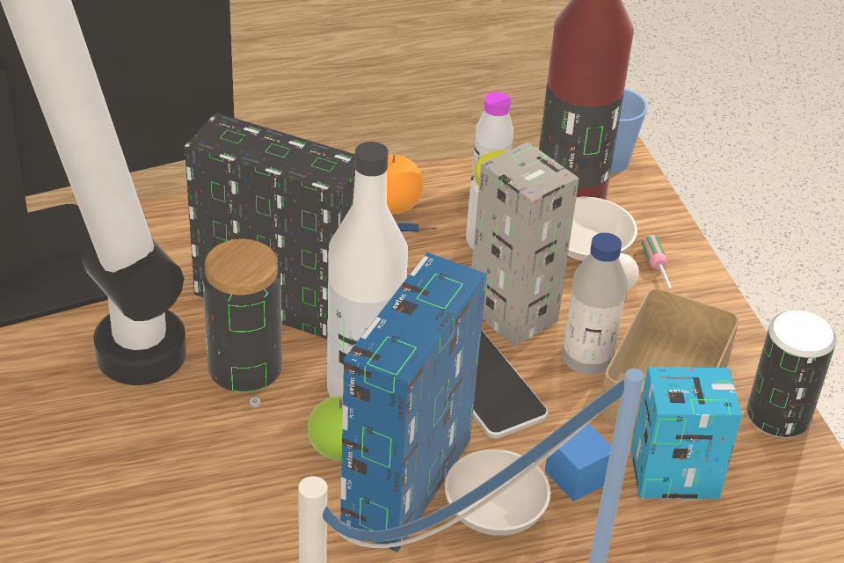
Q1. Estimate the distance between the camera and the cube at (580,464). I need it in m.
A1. 1.46

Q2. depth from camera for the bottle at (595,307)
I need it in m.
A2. 1.55

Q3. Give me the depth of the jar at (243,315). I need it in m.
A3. 1.49

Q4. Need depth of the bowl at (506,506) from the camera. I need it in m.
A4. 1.47

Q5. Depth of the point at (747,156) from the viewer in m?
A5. 3.52

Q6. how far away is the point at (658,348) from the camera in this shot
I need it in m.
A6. 1.64

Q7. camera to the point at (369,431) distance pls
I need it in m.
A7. 1.34

